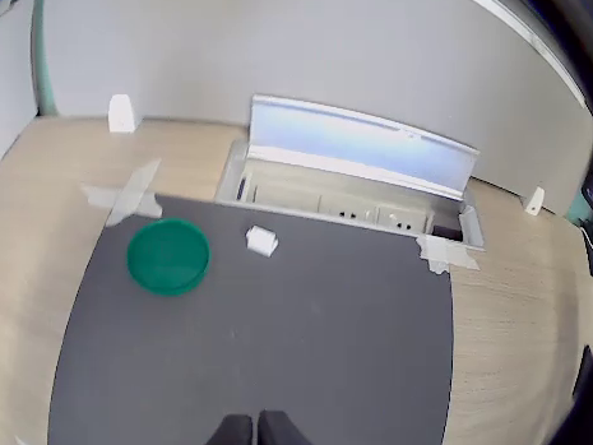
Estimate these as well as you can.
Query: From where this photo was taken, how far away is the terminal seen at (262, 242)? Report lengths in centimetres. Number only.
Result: 36.0
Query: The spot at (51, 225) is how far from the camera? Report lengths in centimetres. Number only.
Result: 34.0
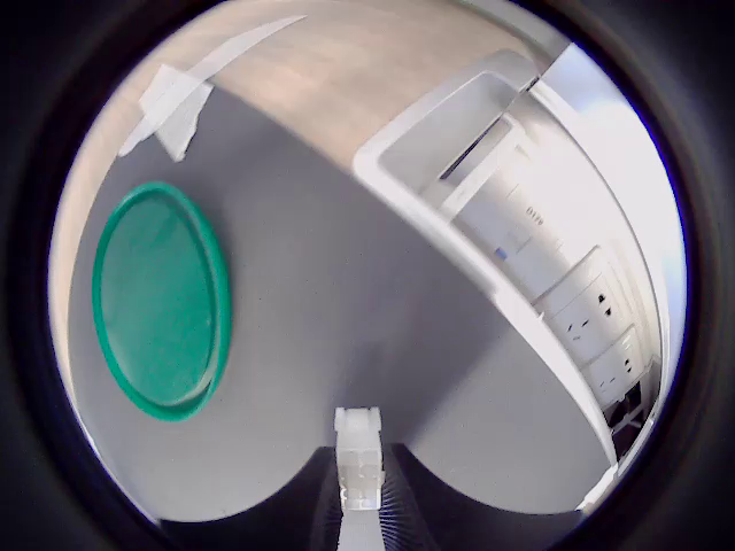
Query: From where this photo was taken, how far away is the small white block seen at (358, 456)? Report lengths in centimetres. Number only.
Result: 7.0
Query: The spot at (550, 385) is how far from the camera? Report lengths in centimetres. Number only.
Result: 8.4
